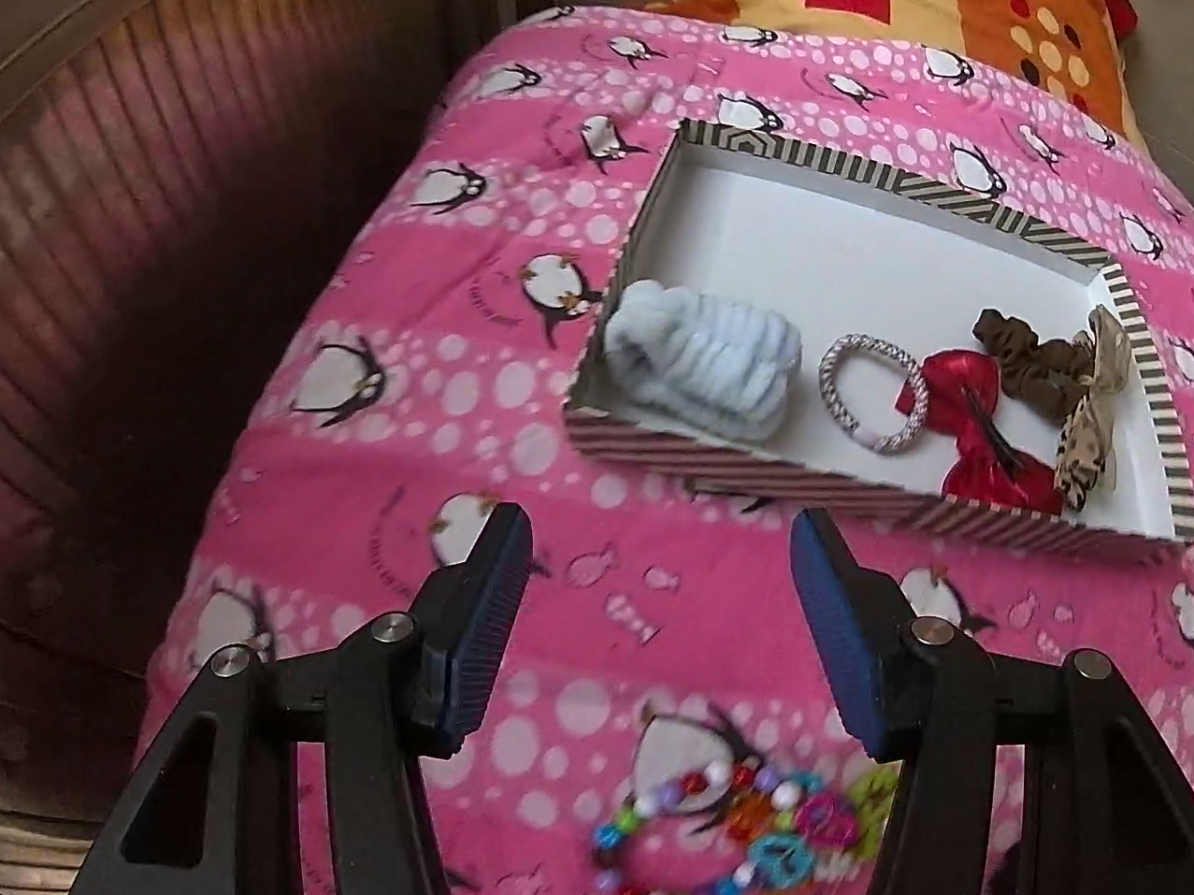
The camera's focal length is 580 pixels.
Prompt: A curtain drawn sideways across the camera's view hides the pale blue scrunchie at x=710, y=359 sooner than the red bow at x=990, y=469. Was it drawn from the right or left?
Response: Left

Prompt: If this photo were rotated 90 degrees clockwise, would the red bow at x=990, y=469 be above or below the pale blue scrunchie at x=710, y=359?
Response: Below

